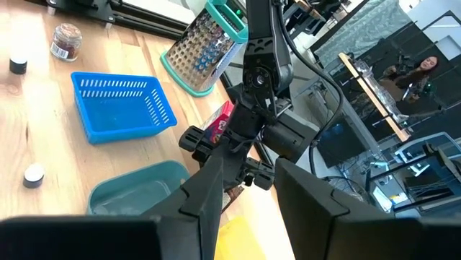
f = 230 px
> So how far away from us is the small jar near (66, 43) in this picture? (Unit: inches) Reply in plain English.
In camera coordinates, the small jar near (66, 43) has a depth of 15.6 in.
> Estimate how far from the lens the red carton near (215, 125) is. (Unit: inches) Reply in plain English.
The distance between the lens and the red carton near (215, 125) is 18.3 in.
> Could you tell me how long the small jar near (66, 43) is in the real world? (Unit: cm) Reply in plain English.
Based on the photo, the length of the small jar near (66, 43) is estimated at 6.2 cm.
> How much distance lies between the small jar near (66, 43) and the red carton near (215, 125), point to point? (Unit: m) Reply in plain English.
From the small jar near (66, 43) to the red carton near (215, 125) it is 0.294 m.
